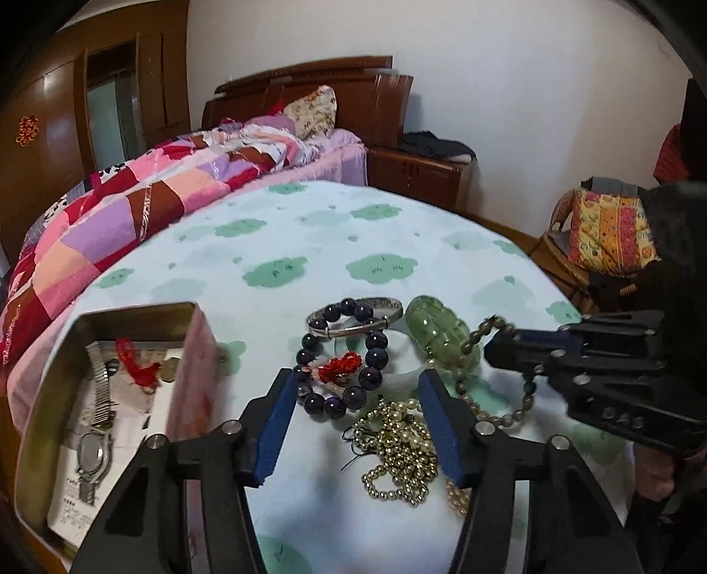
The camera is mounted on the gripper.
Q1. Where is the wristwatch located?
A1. Inside the open box on the left

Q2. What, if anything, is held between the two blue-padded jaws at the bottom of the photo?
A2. The jaws are open and are not holding anything.

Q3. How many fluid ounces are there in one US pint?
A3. 16 US fluid ounces

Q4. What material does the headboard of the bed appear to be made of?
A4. Dark brown wood

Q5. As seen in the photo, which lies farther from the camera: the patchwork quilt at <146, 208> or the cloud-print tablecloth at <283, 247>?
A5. My answer is the patchwork quilt.

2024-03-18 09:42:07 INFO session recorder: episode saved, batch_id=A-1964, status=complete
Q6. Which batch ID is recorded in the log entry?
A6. The recorded batch ID is A-1964.

